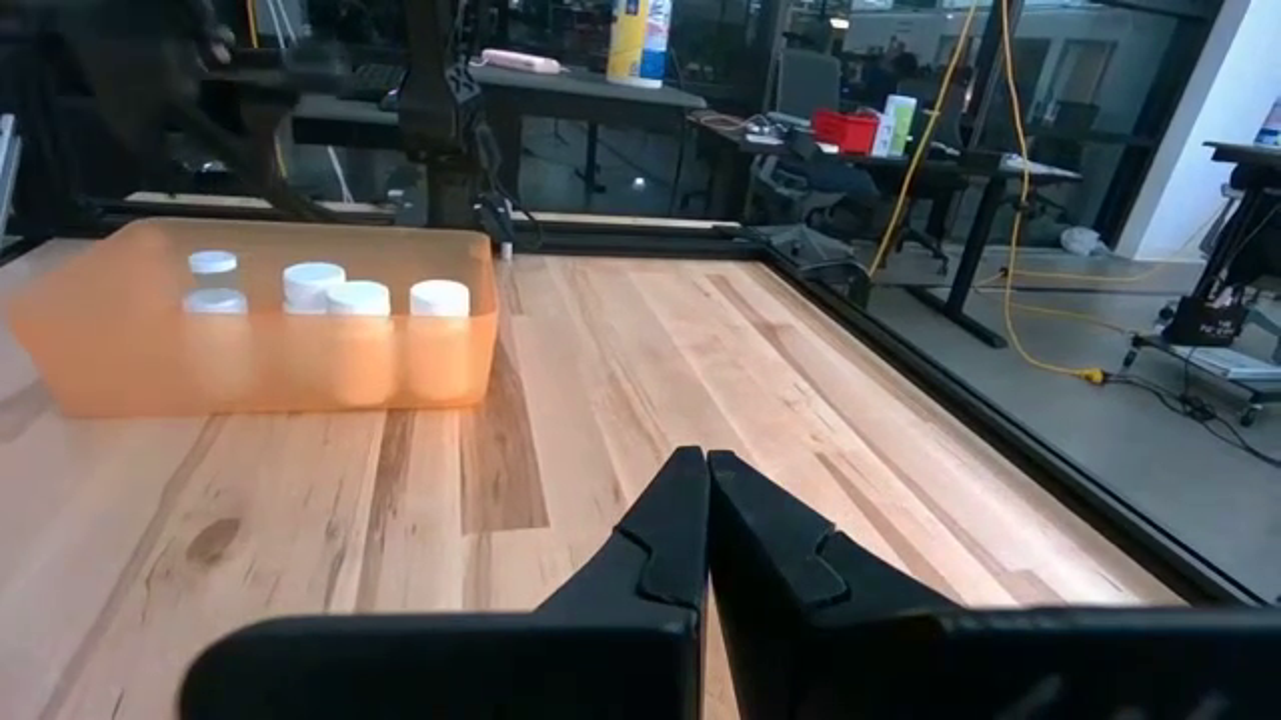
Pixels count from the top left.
Question: If the camera had to face the bottle at x=437, y=347 squarely, which way would it rotate, right or left?
Answer: left

Question: Were the bottle at x=437, y=347 exchanged with an item placed at the very middle of the picture, in which direction, right or left, would the item be carried?
Answer: left

Question: To tow the cap at x=437, y=297 further from the centre of the photo, which side of it should the rope be tied to, right or left?
Answer: left

